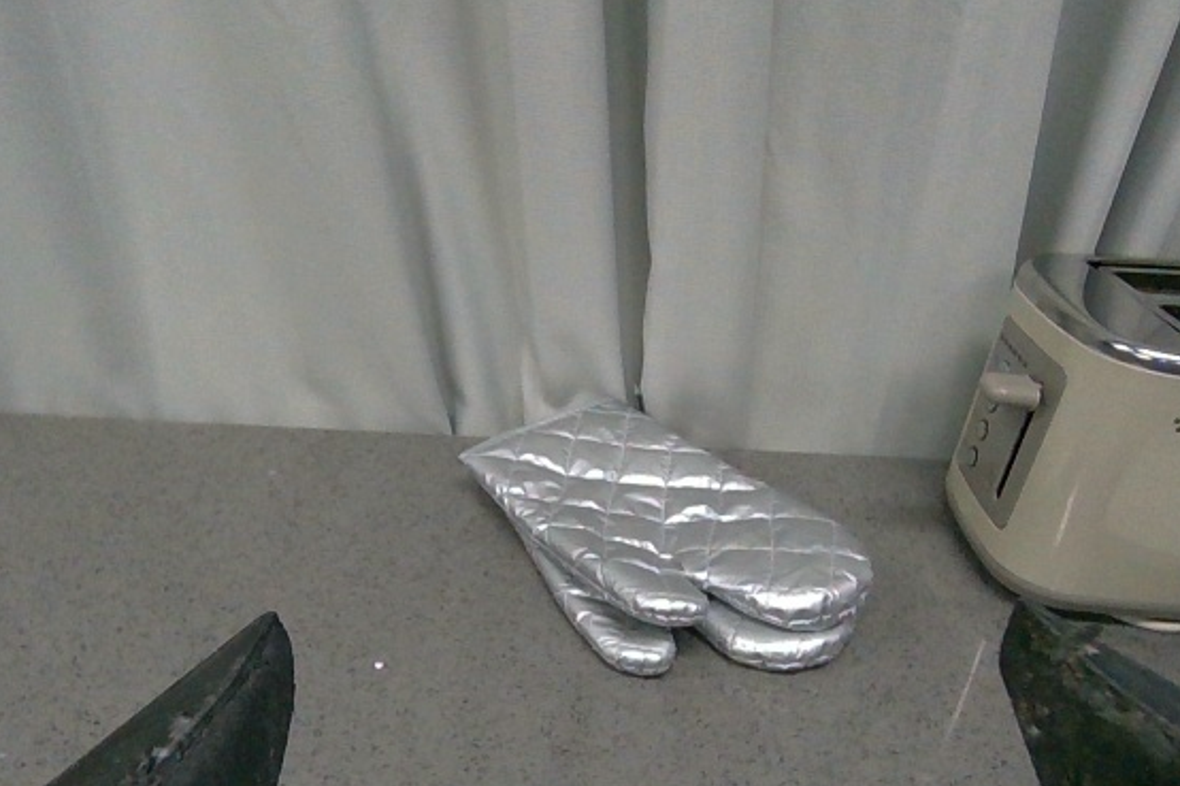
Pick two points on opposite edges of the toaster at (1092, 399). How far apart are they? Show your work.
Actual span ≈ 22.2 cm
Edges: (1092, 258), (1092, 610)
Span in pixels = 610 − 258 = 352 px
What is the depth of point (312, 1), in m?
0.54
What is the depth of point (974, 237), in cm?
58.8
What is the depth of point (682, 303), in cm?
62.0
